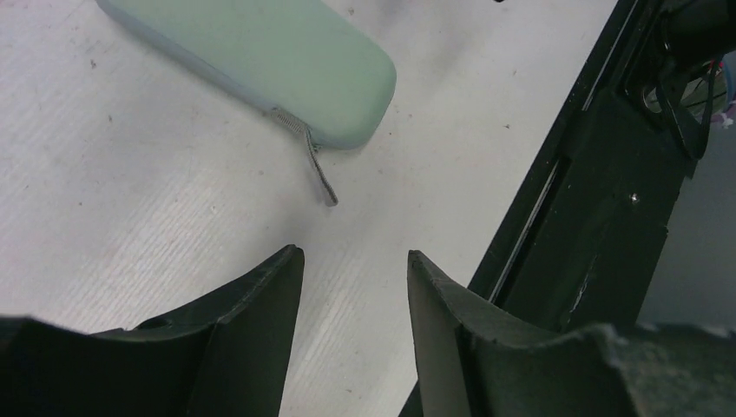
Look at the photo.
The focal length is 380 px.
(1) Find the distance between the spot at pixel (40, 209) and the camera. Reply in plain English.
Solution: Along the camera's viewing axis, the spot at pixel (40, 209) is 206 mm out.
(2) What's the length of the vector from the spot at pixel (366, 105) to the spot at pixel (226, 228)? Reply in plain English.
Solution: The distance from the spot at pixel (366, 105) to the spot at pixel (226, 228) is 116 mm.
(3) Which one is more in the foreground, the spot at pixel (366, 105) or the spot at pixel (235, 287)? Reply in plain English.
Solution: Weighing the spot at pixel (366, 105) against the spot at pixel (235, 287) for camera distance, the nearer is the spot at pixel (235, 287).
